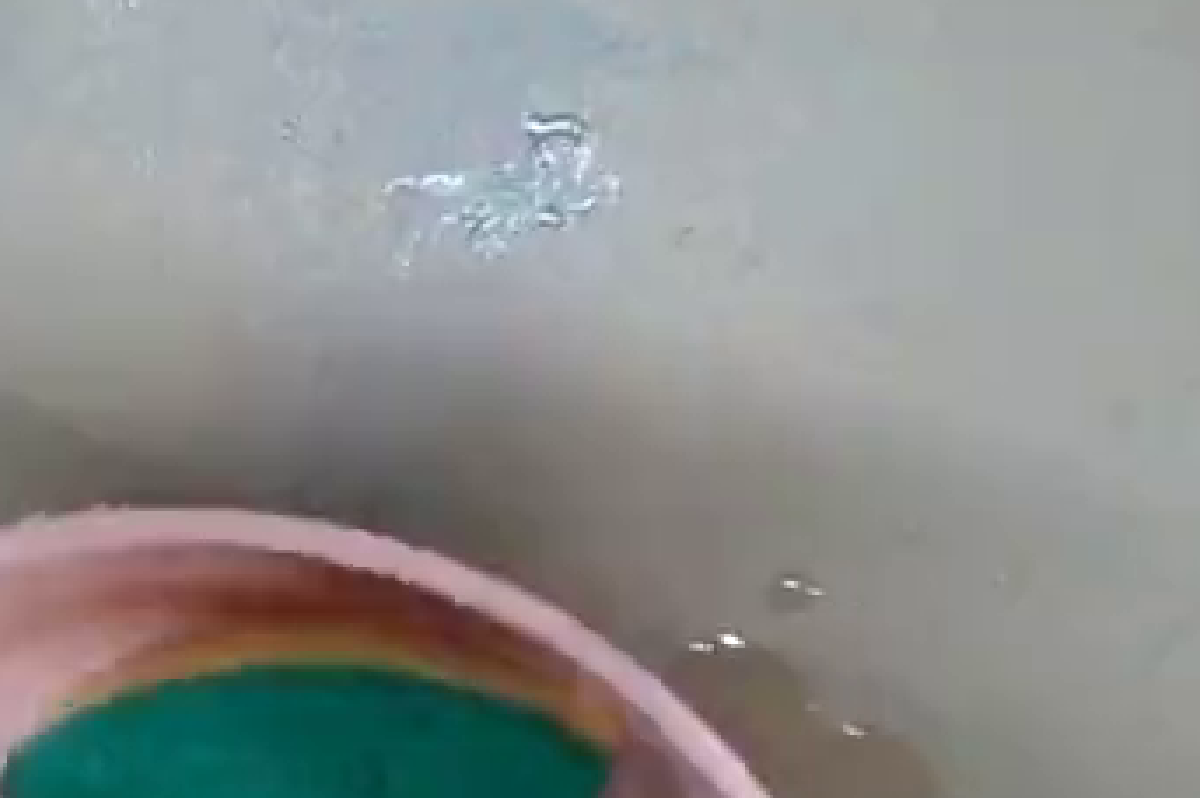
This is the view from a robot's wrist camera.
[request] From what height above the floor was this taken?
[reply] ~17.4 cm
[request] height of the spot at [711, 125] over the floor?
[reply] ~0.0 cm
